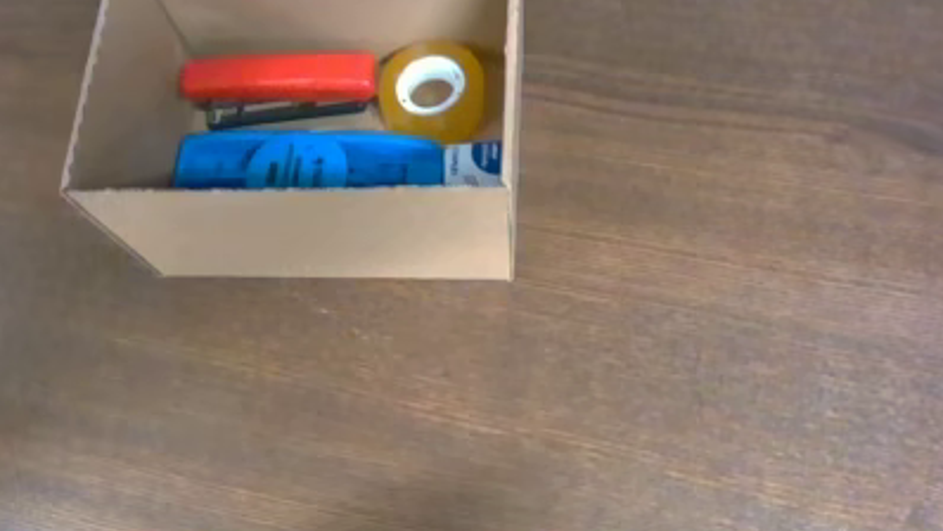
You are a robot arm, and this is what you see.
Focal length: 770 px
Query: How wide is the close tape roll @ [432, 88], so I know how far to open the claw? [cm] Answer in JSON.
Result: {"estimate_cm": 5.5}
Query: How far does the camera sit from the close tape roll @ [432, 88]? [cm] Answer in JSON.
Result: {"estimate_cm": 42.3}
